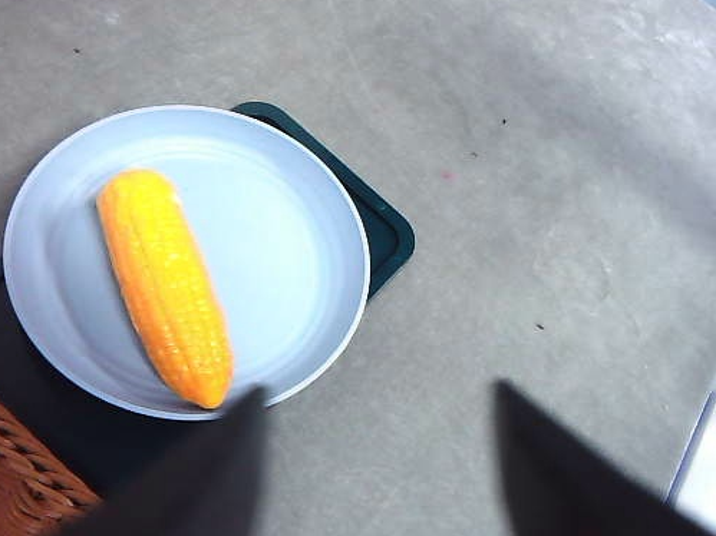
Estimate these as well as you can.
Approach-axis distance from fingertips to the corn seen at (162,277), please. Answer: Roughly 21.1 cm
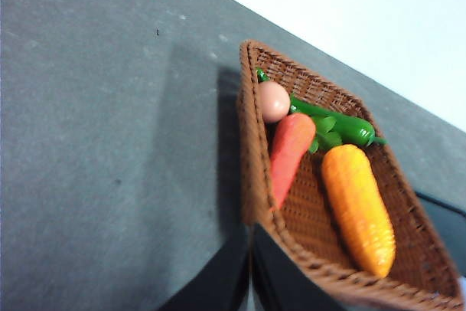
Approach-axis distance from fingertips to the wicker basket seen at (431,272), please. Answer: Roughly 13.9 cm
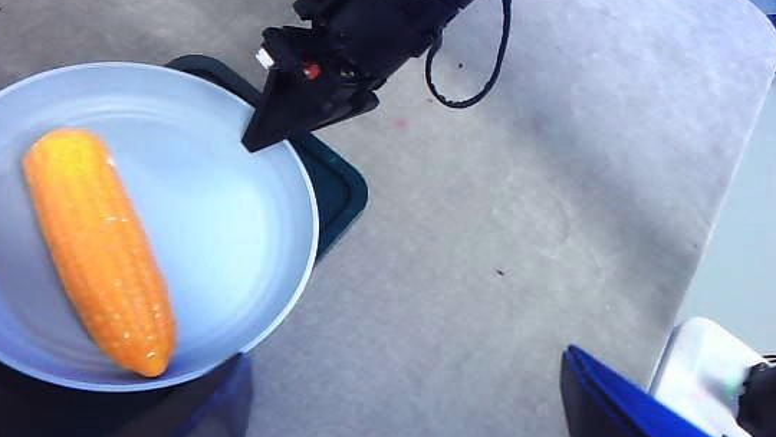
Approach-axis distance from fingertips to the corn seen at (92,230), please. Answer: Roughly 20.1 cm
